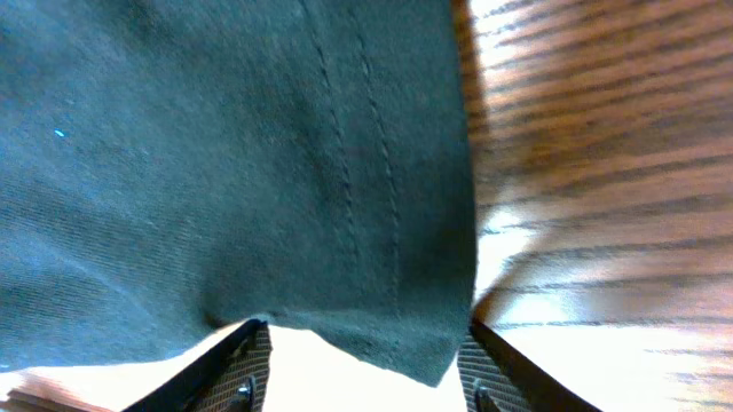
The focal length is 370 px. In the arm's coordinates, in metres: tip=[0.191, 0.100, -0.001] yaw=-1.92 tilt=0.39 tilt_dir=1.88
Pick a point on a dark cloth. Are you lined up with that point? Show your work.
Dark cloth: at (235, 167)
Where the gripper would land: (364, 334)
Error right in the picture ≈ -0.030 m
Error up in the picture ≈ 0.043 m
Picture right, in the arm's axes = (cos(yaw), sin(yaw)) = (cos(-1.92), sin(-1.92)) = (-0.342, -0.940)
Picture up, in the arm's axes = (-sin(yaw), cos(yaw)) = (0.940, -0.342)
Move = error right × picture right + error up × picture up = -0.030 × (-0.342, -0.940) + 0.043 × (0.940, -0.342) = (0.051, 0.013) m
Goal = tip + move = (0.191, 0.100) + (0.051, 0.013) = (0.242, 0.113) m
Length of the move = √(0.051² + 0.013²) = 0.053 m
Lined up (within 0.02 m)? 0.053 ≥ 0.02, so no
